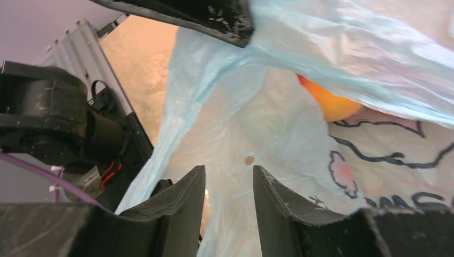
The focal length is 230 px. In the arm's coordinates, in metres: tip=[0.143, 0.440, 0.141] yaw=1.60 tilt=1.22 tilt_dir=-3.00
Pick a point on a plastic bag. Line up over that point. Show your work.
Plastic bag: pixel (244, 136)
Going straight down, the gripper lands at: (263, 195)
Gap right in the image ≈ -0.016 m
Gap up in the image ≈ 0.067 m
Image right, in the arm's axes = (cos(yaw), sin(yaw)) = (cos(1.60), sin(1.60)) = (-0.029, 1.000)
Image up, in the arm's axes = (-sin(yaw), cos(yaw)) = (-1.000, -0.029)
Move = gap right × image right + gap up × image up = -0.016 × (-0.029, 1.000) + 0.067 × (-1.000, -0.029) = (-0.067, -0.018) m
Target = tip + move = (0.143, 0.440) + (-0.067, -0.018) = (0.076, 0.422) m
Length of the move = √((-0.067)² + (-0.018)²) = 0.069 m
Already lined up (within 0.02 m)? 0.069 ≥ 0.02, so no
